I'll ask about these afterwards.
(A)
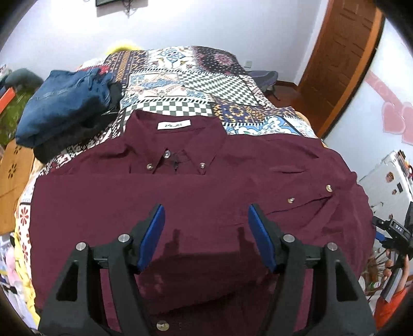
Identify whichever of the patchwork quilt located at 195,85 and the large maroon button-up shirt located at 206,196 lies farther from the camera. It's the patchwork quilt.
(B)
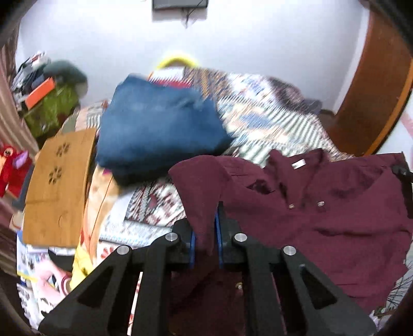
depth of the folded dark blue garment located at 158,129 23.8 centimetres or so.
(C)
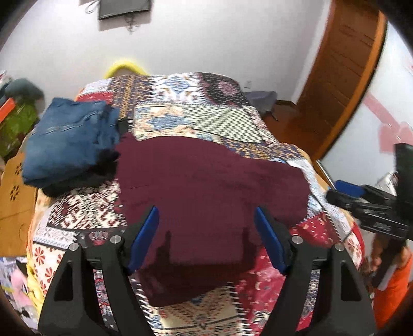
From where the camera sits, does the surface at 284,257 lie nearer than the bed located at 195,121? Yes
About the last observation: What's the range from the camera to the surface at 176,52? Estimated at 103.2 centimetres.
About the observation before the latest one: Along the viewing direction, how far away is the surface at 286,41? I'd say 95.0 centimetres.
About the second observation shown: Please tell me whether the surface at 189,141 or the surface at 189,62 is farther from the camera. The surface at 189,62 is the farther one.
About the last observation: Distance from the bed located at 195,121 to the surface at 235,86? Straight line: 38.4 centimetres.
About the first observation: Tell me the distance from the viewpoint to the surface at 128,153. Around 24.3 centimetres.
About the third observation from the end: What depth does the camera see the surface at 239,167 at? 26.2 centimetres or so.
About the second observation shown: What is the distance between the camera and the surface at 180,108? Looks like 30.0 centimetres.
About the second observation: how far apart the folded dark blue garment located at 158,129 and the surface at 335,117 Close to 238.4 centimetres.
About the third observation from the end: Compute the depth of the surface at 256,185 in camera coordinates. Roughly 21.5 centimetres from the viewpoint.
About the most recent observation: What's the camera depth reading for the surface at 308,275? It's 4.6 centimetres away.
